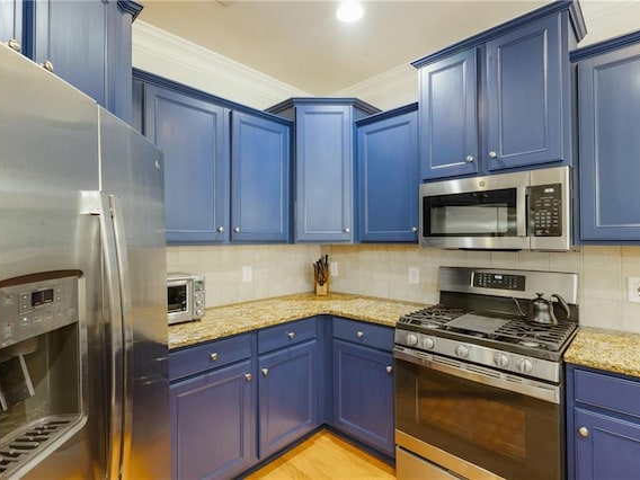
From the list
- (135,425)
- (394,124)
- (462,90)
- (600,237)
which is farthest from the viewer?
(394,124)

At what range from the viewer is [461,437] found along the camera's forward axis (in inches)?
67.6

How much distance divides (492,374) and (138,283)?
1.53 meters

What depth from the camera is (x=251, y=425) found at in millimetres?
1998

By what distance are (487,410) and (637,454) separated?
0.51 m

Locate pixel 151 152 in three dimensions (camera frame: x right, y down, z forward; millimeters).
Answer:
(-584, -302, 1201)

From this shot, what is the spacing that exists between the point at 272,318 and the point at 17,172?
1702mm

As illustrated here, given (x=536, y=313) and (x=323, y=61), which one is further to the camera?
(x=323, y=61)

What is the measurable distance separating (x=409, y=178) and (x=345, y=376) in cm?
138

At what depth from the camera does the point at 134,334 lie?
3.16ft

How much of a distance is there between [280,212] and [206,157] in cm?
66

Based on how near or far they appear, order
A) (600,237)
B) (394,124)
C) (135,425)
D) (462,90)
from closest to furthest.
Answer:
(135,425) → (600,237) → (462,90) → (394,124)

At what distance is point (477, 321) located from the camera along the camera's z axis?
195cm

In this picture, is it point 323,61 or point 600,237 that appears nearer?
point 600,237

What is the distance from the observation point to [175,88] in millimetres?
1978

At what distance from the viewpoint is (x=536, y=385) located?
4.91 ft

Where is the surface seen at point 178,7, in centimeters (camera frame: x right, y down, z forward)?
(-80, -132, 197)

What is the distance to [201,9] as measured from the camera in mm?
1991

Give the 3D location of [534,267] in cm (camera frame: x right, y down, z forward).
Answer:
(126, 16, 208)

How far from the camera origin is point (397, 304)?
2.53m

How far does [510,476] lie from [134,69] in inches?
104

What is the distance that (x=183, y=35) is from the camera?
7.42 ft

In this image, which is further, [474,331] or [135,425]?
[474,331]
